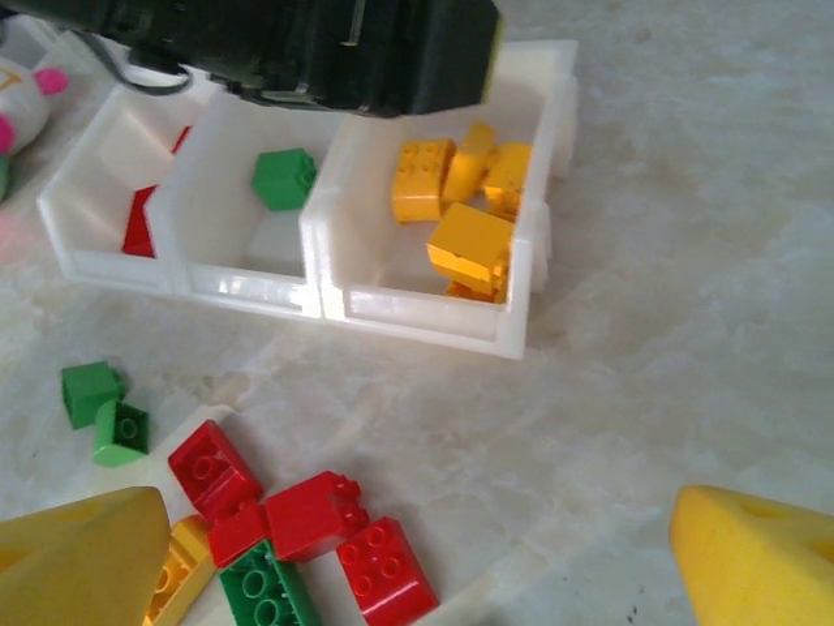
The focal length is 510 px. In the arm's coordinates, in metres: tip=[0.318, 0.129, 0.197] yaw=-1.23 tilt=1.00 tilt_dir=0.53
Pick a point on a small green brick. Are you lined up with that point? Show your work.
Small green brick: pixel (120, 423)
Going straight down, the gripper lands at: (527, 573)
Offset right in the picture ≈ -0.249 m
Offset up in the picture ≈ 0.091 m
Picture right, in the arm's axes = (cos(yaw), sin(yaw)) = (cos(-1.23), sin(-1.23)) = (0.334, -0.942)
Picture up, in the arm's axes = (-sin(yaw), cos(yaw)) = (0.942, 0.334)
Move = offset right × picture right + offset up × picture up = -0.249 × (0.334, -0.942) + 0.091 × (0.942, 0.334) = (0.003, 0.265) m
Goal = tip + move = (0.318, 0.129) + (0.003, 0.265) = (0.321, 0.394) m
Length of the move = √(0.003² + 0.265²) = 0.265 m
Lined up (within 0.02 m)? 0.265 ≥ 0.02, so no
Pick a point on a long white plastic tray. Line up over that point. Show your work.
Long white plastic tray: pixel (334, 261)
Going straight down, the gripper lands at: (527, 573)
Offset right in the picture ≈ -0.085 m
Offset up in the picture ≈ 0.158 m
Picture right, in the arm's axes = (cos(yaw), sin(yaw)) = (cos(-1.23), sin(-1.23)) = (0.334, -0.942)
Picture up, in the arm's axes = (-sin(yaw), cos(yaw)) = (0.942, 0.334)
Move = offset right × picture right + offset up × picture up = -0.085 × (0.334, -0.942) + 0.158 × (0.942, 0.334) = (0.120, 0.133) m
Goal = tip + move = (0.318, 0.129) + (0.120, 0.133) = (0.438, 0.262) m
Length of the move = √(0.120² + 0.133²) = 0.179 m
Lined up before moving (within 0.02 m)? 0.179 ≥ 0.02, so no
